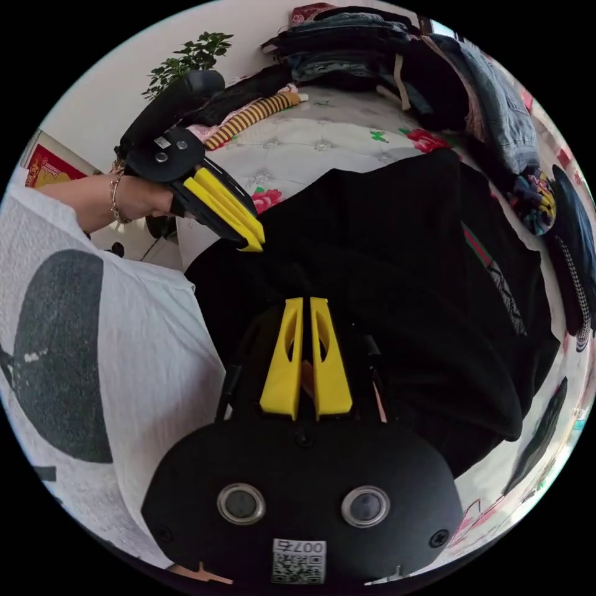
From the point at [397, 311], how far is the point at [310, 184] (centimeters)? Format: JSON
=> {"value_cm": 28}
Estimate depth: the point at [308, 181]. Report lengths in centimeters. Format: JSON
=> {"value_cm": 29}
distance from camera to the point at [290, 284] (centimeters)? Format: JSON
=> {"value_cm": 23}
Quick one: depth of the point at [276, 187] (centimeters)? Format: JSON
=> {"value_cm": 30}
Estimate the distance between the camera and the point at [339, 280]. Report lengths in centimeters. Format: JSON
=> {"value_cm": 22}
